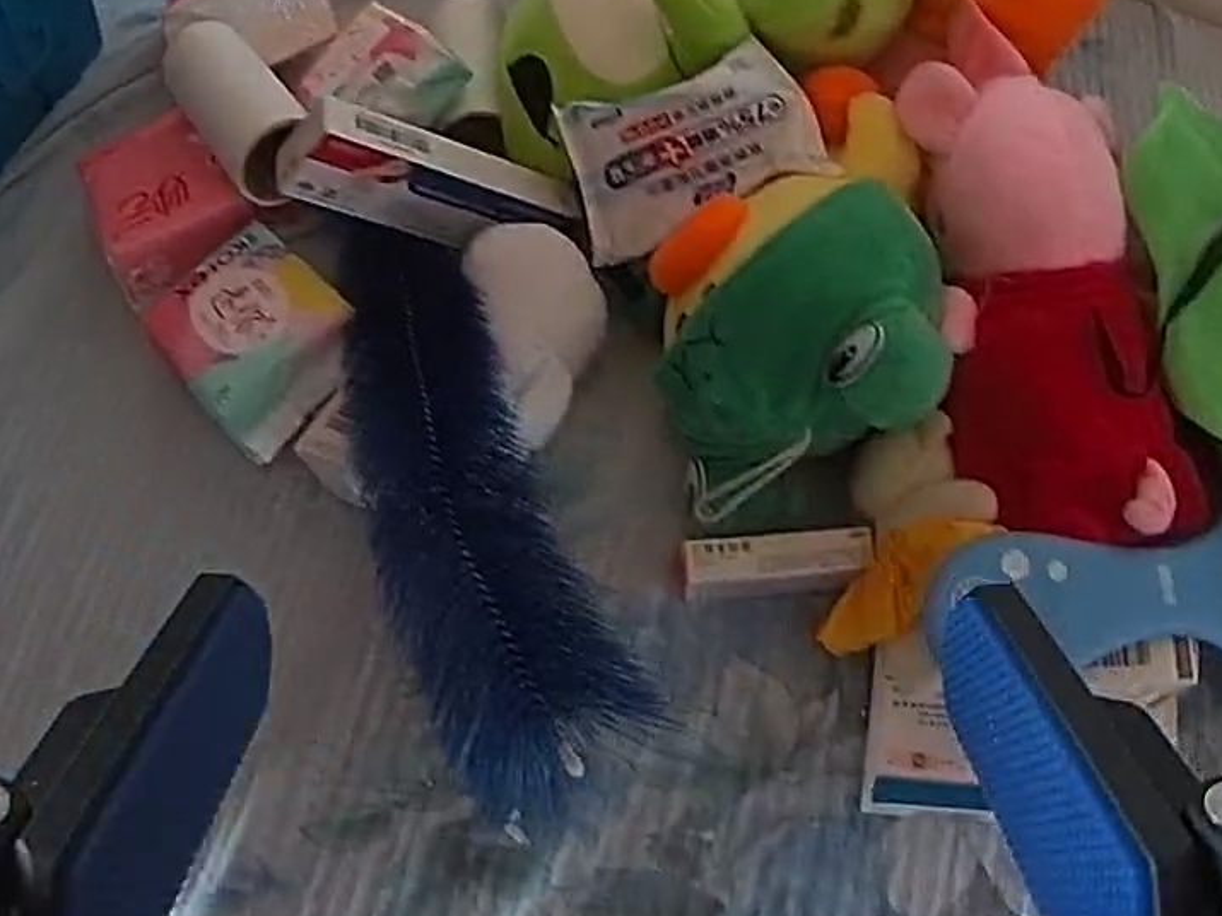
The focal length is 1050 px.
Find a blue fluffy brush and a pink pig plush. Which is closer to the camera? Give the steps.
Blue fluffy brush: pixel (518, 665), depth ≈ 30.4 cm
Pink pig plush: pixel (1060, 411), depth ≈ 34.6 cm
Comparison: 30.4 < 34.6
Answer: blue fluffy brush
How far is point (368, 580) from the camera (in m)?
0.410
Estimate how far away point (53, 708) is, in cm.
37.3
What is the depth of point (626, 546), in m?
0.417
